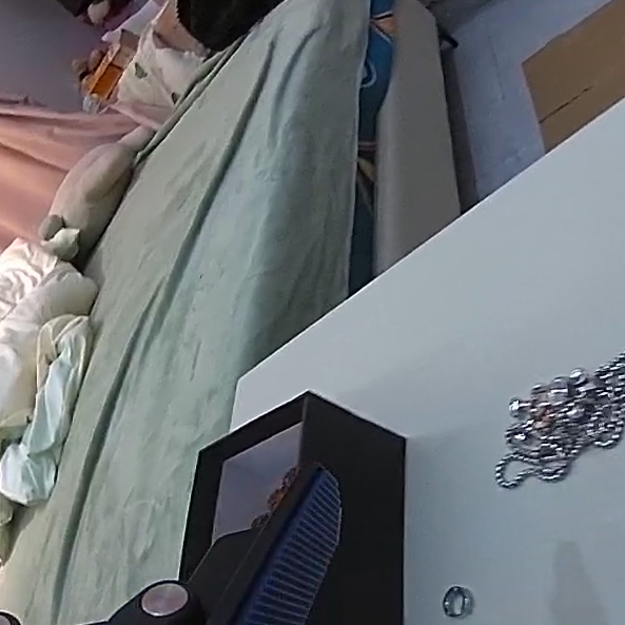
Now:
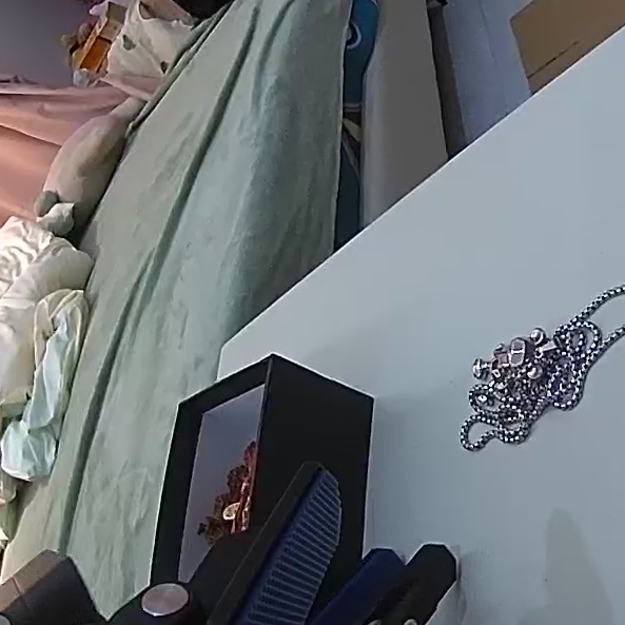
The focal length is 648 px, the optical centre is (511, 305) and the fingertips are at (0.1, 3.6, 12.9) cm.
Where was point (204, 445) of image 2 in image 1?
[228, 485]
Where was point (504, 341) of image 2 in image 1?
[544, 381]
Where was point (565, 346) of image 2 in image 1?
[606, 386]
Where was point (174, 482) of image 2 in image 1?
[197, 523]
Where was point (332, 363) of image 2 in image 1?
[365, 401]
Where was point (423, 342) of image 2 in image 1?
[458, 381]
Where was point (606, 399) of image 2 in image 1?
out of view
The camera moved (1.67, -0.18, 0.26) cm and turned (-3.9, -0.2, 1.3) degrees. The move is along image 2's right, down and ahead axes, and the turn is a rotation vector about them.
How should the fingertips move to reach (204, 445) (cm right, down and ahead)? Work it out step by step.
Same point in image 1: (228, 485)
Lens distortion: too large to triangulate
Estimated depth ~ 32.1 cm
Right of the camera ~ -16.8 cm
Down from the camera ~ 7.6 cm
From the fingertips = (right, down, depth) - fingertips = (-16.8, 7.6, 32.1) - (0.1, 3.6, 12.9) = (-16.9, 4.0, 19.2) cm
Between the fingers? no
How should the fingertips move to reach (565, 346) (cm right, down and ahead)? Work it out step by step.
Same point in image 1: (606, 386)
Lens distortion: small
Without the rotation = (606, 386) rotated by (3.9, 0.2, -1.3) degrees = (609, 339)
Parallax in x = 609 - 565 = 44 px
Pixels from centre = 609 - 511 = 98 px
Depth = (focal length * move right - pixels from centre * move ahead) / parallax = (648 * 1.67 - 98 * 0.26) / 44 = (1082.16 - 25.48) / 44 = 1056.68 / 44 = 24.0 cm
Right of the camera = (x - centre x) * depth / focal length = (565 - 511) * 24.0 / 648 = 2.0 cm
Down from the camera = (y - centre y) * depth / focal length = (346 - 305) * 24.0 / 648 = 1.5 cm
From the fingertips = (right, down, depth) - fingertips = (2.0, 1.5, 24.0) - (0.1, 3.6, 12.9) = (1.9, -2.1, 11.1) cm
Between the fingers? no
